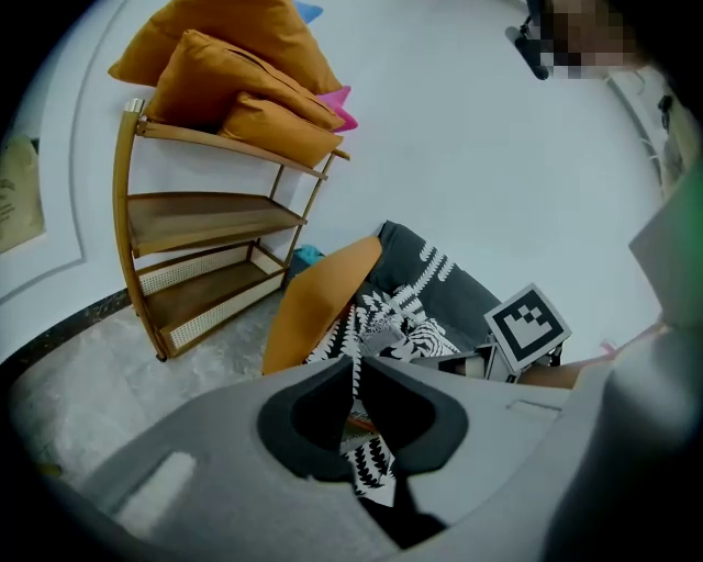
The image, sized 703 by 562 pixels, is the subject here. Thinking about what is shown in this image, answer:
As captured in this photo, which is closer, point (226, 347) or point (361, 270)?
point (361, 270)

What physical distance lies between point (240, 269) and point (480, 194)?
4.221 feet

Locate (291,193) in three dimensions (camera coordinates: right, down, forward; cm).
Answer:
(-32.0, -45.3, 81.1)

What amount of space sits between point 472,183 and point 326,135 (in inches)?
26.67

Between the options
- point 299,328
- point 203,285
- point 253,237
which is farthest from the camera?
point 203,285

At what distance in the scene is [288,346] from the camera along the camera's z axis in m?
0.303

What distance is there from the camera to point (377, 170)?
729 mm

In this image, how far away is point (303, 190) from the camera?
31.69 inches

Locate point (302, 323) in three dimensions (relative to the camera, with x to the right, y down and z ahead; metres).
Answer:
(-0.081, 0.076, 0.267)

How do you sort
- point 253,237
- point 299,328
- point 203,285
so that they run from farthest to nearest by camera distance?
point 203,285 → point 253,237 → point 299,328

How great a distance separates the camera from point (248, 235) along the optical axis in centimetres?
45.6

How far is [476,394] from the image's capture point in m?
0.053

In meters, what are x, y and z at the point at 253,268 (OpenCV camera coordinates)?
(-0.562, -0.054, 0.874)

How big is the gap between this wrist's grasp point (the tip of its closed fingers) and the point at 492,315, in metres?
0.133

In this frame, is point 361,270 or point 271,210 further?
point 271,210

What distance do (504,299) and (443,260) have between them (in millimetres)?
454

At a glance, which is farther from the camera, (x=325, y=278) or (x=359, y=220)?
(x=359, y=220)

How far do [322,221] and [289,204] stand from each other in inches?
8.02

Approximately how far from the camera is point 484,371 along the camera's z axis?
0.125 metres

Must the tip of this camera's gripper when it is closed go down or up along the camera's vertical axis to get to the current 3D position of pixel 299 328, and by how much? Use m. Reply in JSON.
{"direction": "down", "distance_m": 0.035}

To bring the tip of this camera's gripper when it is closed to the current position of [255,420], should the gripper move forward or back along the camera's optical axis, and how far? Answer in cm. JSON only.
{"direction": "back", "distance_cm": 6.7}

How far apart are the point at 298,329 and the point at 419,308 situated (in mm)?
521

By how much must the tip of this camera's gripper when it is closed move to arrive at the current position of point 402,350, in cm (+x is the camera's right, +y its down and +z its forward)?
(6.7, 5.4, 11.7)

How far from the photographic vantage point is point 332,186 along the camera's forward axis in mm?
812

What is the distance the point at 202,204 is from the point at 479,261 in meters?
1.180

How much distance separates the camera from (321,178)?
0.606 meters

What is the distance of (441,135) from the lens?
582 millimetres
